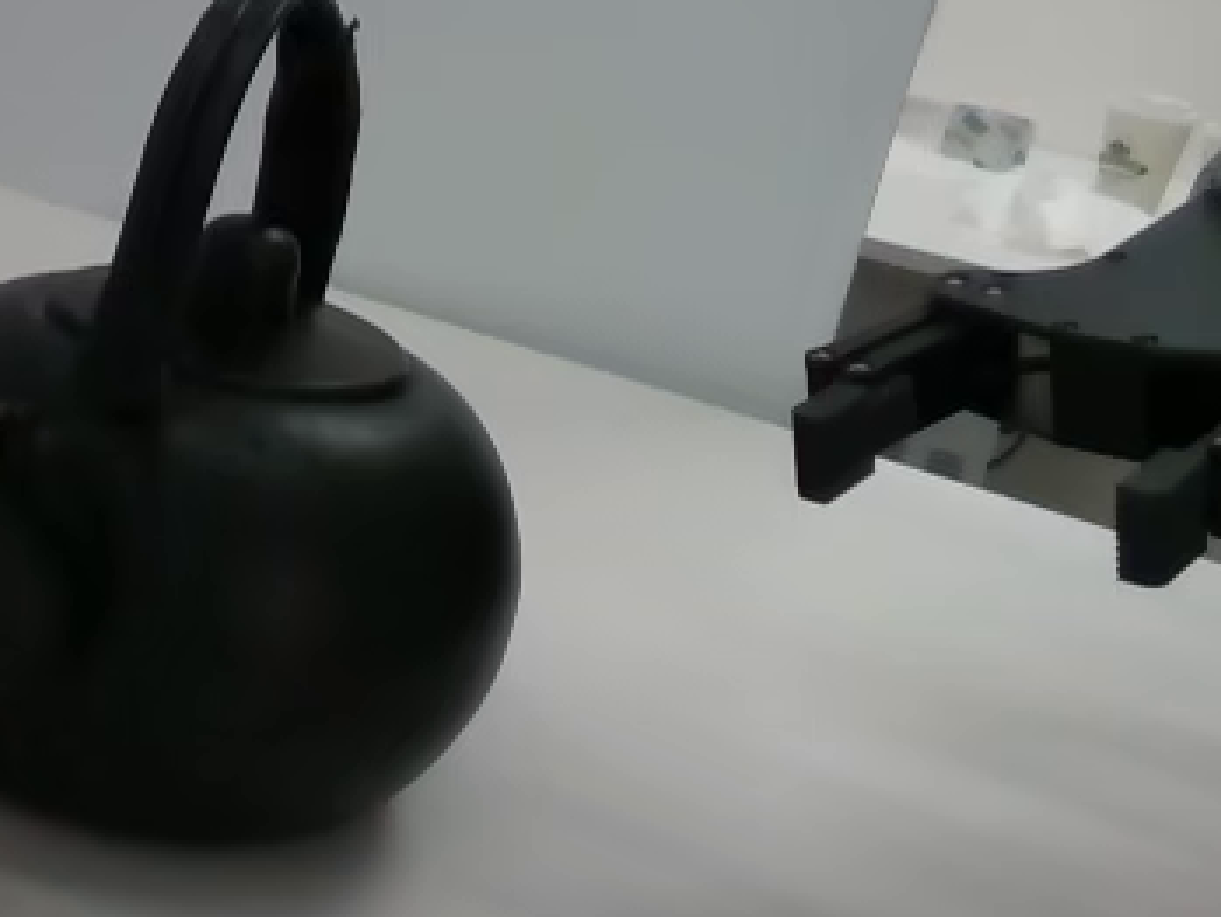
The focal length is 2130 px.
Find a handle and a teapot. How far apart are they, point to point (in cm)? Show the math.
Handle: at (264, 12), depth: about 38.4 cm
Teapot: at (176, 561), depth: about 36.2 cm
Difference across the image: about 9.7 cm
Depth difference = 38.4 - 36.2 = 2.2 cm
Straight-line distance = sqrt(difference across the image^2 + depth difference^2) = sqrt(9.7^2 + 2.2^2) = 9.9 cm
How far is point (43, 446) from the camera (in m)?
0.364
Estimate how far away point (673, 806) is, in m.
0.456
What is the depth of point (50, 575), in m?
0.349
